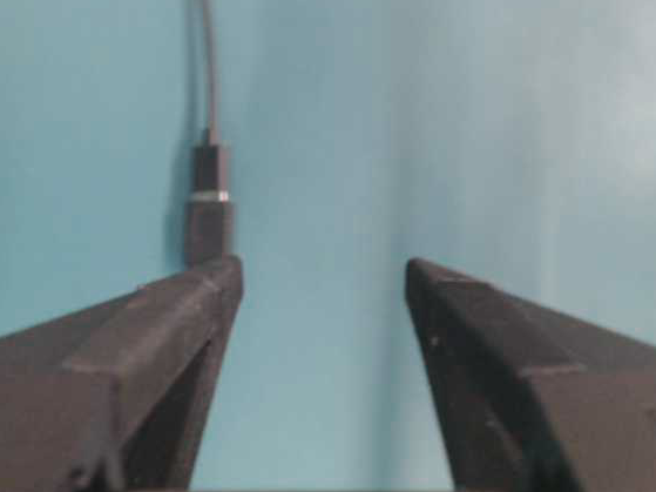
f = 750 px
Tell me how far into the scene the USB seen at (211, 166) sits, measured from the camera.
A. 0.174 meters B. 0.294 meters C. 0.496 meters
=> B
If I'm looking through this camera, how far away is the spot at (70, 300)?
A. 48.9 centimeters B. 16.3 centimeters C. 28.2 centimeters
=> C
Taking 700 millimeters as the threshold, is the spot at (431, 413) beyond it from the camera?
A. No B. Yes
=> A
